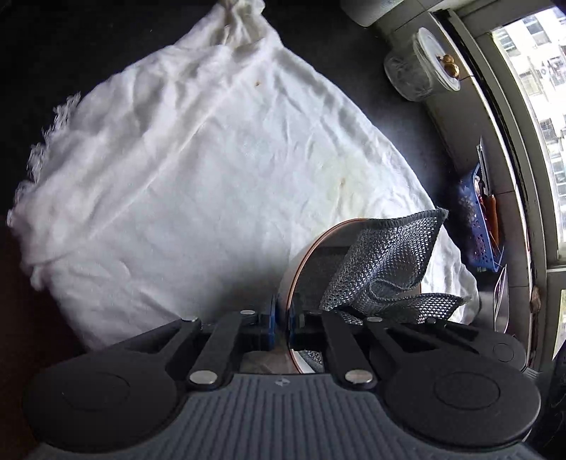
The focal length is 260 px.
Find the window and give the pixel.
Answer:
(545,106)

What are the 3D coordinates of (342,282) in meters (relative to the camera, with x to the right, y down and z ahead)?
(0.039, 0.030, 0.161)

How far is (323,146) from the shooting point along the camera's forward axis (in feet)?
0.770

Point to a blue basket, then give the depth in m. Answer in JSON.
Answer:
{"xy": [478, 219], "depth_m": 0.310}

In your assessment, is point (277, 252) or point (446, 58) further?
point (446, 58)

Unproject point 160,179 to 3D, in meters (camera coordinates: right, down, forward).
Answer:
(-0.082, -0.038, 0.163)

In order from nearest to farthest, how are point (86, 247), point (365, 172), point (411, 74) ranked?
point (86, 247) < point (365, 172) < point (411, 74)

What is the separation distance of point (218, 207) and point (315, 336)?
4.68 inches

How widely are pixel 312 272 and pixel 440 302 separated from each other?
0.088 m

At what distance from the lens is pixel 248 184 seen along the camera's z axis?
0.195m

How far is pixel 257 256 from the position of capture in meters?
0.193

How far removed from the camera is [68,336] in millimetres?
126

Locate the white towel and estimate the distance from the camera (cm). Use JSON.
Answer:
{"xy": [195, 159], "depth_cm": 17.6}

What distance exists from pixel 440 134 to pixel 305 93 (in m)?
0.288

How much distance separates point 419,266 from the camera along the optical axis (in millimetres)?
159

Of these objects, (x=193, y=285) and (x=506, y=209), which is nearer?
(x=193, y=285)

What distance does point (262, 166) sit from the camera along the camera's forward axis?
0.202 m

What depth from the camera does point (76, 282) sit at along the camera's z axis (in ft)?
0.427

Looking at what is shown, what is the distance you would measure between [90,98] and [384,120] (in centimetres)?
31.6

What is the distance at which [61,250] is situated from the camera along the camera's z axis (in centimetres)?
12.3
